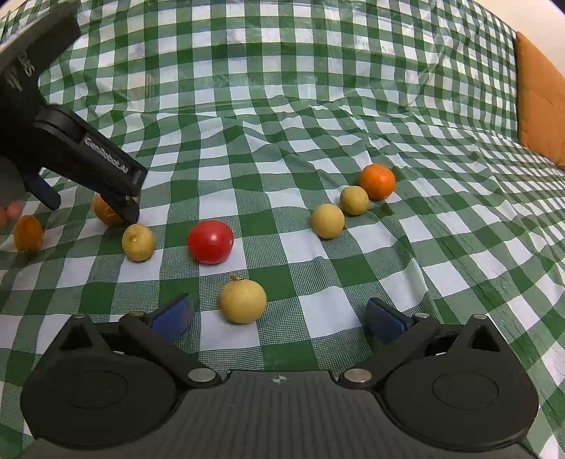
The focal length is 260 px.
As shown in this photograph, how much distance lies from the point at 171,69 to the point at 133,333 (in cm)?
45.6

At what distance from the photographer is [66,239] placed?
0.185 m

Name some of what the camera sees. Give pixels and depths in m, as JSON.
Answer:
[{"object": "pale fruit", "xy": [242, 300], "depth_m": 0.135}]

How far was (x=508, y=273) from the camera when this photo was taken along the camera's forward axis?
16.9cm

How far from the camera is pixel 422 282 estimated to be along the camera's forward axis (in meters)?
0.156

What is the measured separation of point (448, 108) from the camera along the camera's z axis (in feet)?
1.556

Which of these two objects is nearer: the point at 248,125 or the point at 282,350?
the point at 282,350

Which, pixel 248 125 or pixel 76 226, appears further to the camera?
pixel 248 125

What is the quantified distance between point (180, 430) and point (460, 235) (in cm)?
25.5

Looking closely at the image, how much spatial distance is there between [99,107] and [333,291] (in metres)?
0.465

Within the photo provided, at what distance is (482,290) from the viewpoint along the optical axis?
159mm

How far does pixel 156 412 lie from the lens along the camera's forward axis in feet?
0.134

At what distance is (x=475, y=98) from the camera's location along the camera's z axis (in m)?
0.475

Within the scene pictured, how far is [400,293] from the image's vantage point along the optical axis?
157mm

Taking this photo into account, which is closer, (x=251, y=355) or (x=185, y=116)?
(x=251, y=355)

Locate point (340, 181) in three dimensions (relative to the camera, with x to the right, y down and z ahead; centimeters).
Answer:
(6.0, -5.6, 26.1)

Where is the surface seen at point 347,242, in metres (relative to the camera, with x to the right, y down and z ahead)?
(0.050, 0.004, 0.197)

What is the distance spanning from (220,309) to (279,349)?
42mm
